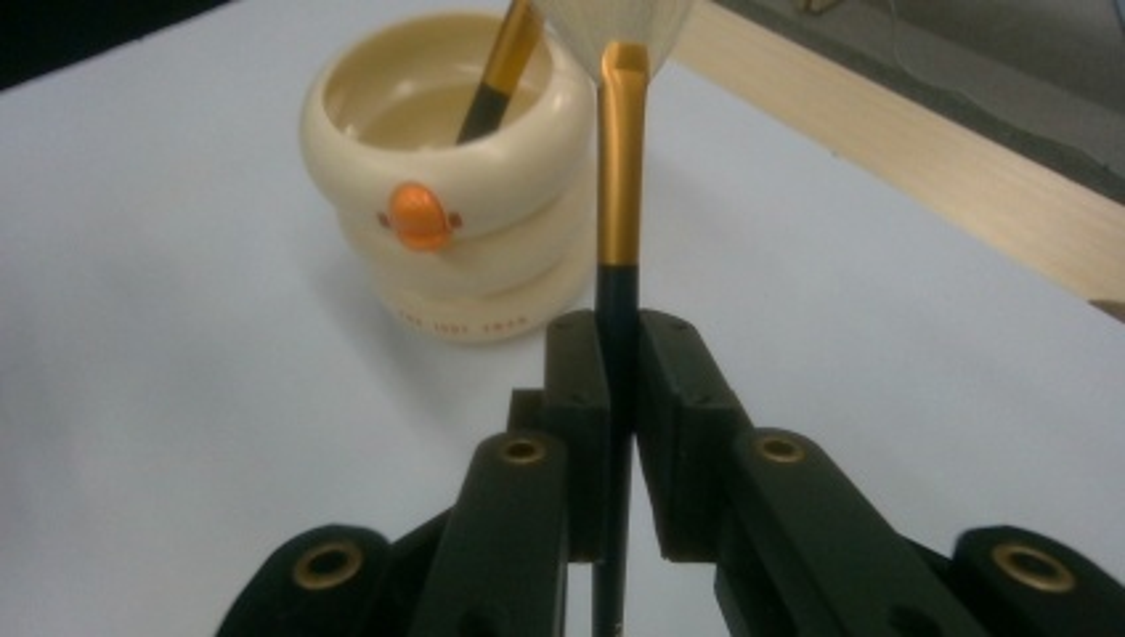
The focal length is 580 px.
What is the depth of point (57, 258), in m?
0.293
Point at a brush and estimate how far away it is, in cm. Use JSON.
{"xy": [619, 33], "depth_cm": 8.3}
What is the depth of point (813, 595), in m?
0.048
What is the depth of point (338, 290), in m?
0.272
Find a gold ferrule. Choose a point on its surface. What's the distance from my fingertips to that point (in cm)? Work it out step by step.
Where the fingertips would meet: pixel (607, 351), depth ≈ 11.2 cm
Gold ferrule: pixel (622, 91), depth ≈ 8.3 cm
Forward = object depth - fingertip depth = 8.3 - 11.2 = -2.9 cm
Right of the fingertips ≈ 0.0 cm
Down from the fingertips ≈ -3.9 cm
Distance = sqrt(forward^2 + right^2 + down^2) = sqrt((-2.9)^2 + 0.0^2 + (-3.9)^2) = 4.9 cm
